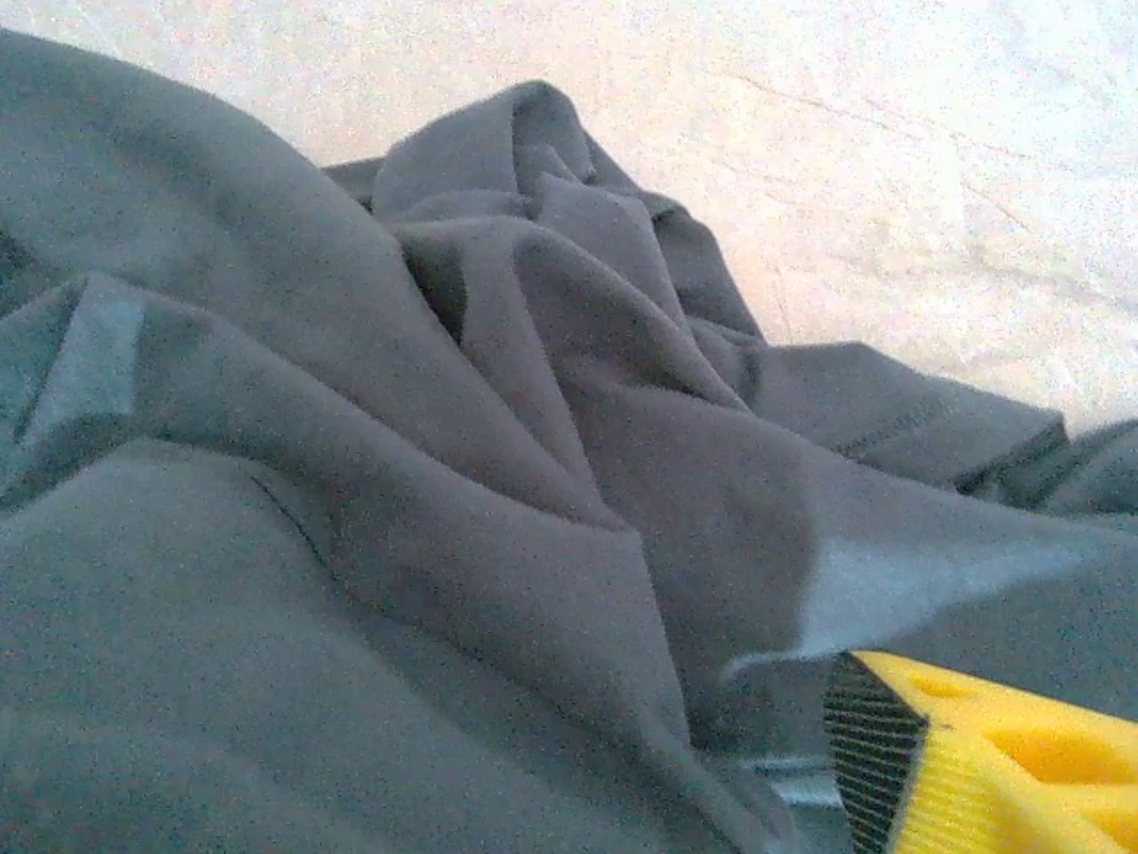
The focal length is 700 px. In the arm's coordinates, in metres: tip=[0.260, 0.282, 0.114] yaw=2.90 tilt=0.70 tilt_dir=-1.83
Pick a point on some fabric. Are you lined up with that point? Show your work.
Fabric: pixel (436, 525)
Spot straight below the gripper: (568, 671)
Gap right in the image ≈ -0.024 m
Gap up in the image ≈ 0.025 m
Image right, in the arm's axes = (cos(yaw), sin(yaw)) = (cos(2.90), sin(2.90)) = (-0.971, 0.239)
Image up, in the arm's axes = (-sin(yaw), cos(yaw)) = (-0.239, -0.971)
Move = gap right · image right + gap up · image up = -0.024 · (-0.971, 0.239) + 0.025 · (-0.239, -0.971) = (0.017, -0.030) m
Target = tip + move = (0.260, 0.282) + (0.017, -0.030) = (0.277, 0.252) m
Distance to move = √(0.017² + (-0.030)²) = 0.034 m
Lined up (within 0.02 m)? 0.034 ≥ 0.02, so no
